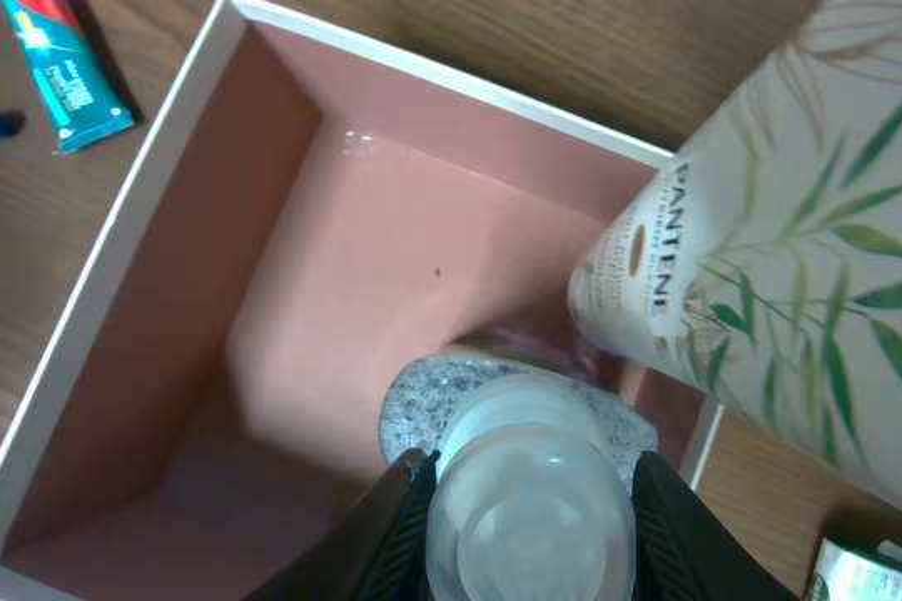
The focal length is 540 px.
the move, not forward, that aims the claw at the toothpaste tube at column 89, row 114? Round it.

Left: 20 centimetres, then up: 5 centimetres

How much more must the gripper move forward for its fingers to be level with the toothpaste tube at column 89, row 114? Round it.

18 centimetres

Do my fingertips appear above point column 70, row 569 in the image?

Yes

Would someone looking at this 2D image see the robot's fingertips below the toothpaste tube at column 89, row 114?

Yes

